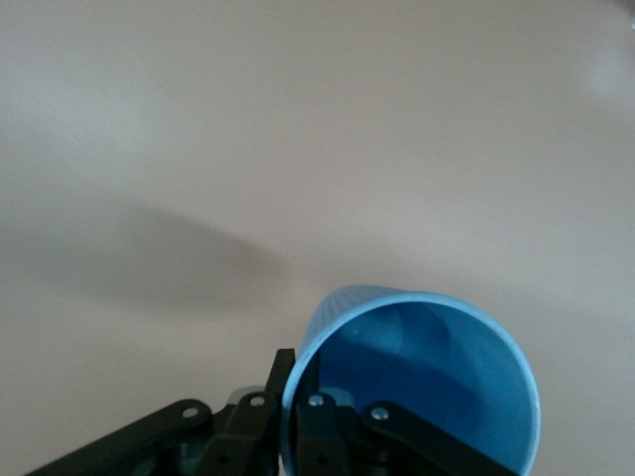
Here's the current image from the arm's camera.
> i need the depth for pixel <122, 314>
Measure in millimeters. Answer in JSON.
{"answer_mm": 290}
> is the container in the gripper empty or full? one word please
empty
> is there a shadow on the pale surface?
yes, there's a soft dark shadow on the left side.
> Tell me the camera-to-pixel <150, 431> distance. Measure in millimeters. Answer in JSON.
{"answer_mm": 103}
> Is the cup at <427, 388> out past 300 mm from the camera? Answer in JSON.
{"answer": false}
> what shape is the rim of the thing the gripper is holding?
round, like a circle
